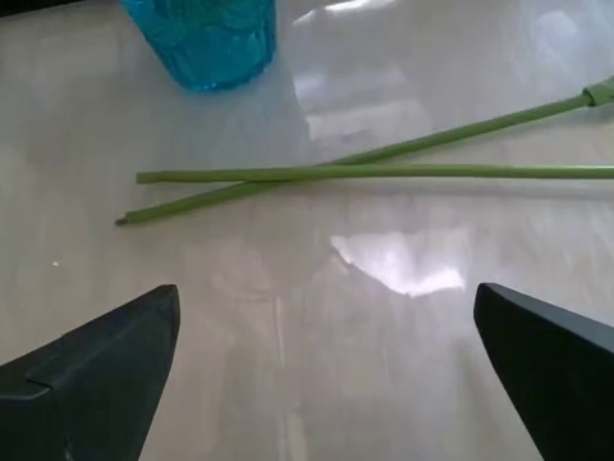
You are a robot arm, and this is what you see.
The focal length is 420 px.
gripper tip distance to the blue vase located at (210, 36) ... 109 millimeters
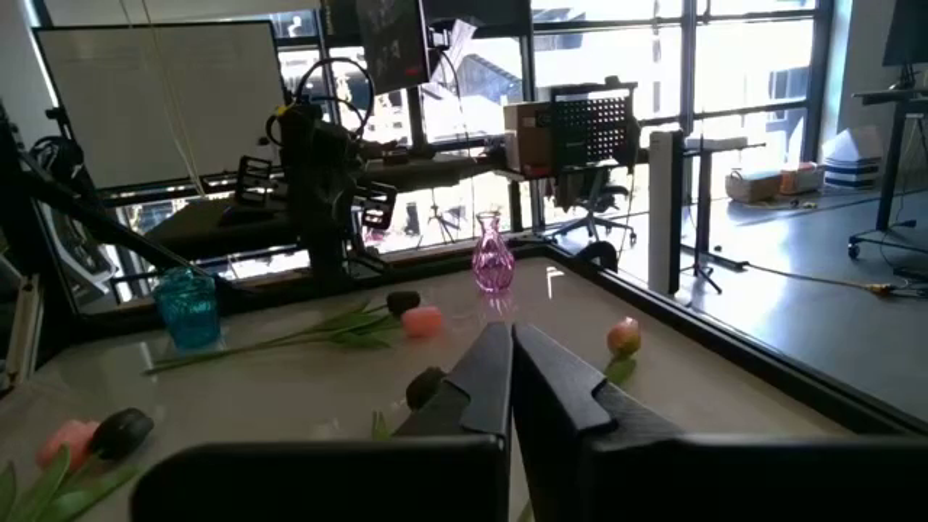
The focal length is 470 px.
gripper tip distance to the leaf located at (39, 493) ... 440 millimeters
